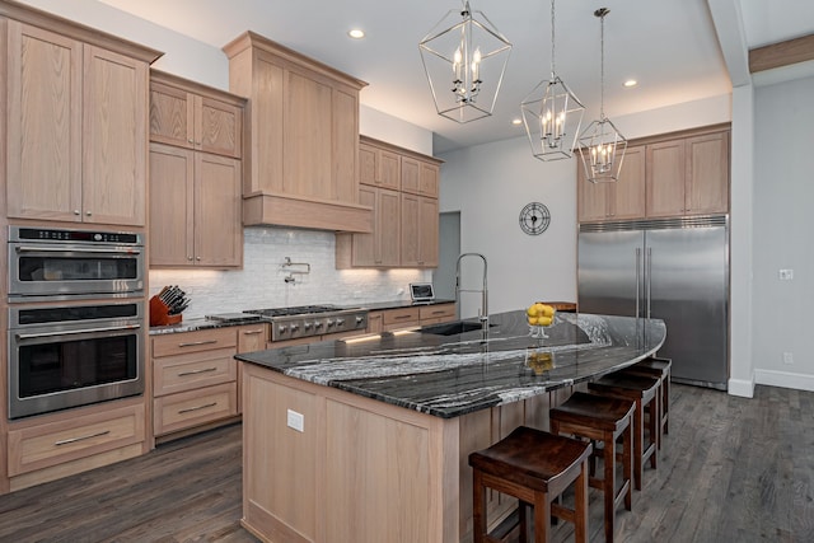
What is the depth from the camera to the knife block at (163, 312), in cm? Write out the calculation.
Opposite edges: (149, 314), (182, 314)
Physical size parallel to the image plane ≈ 24.7 cm
Size in pixels = 182 − 149 = 33 px
Focal length ≈ 460 px
Depth = focal length × physical size / size in pixels = 460 × 24.7 / 33 = 344.3 cm
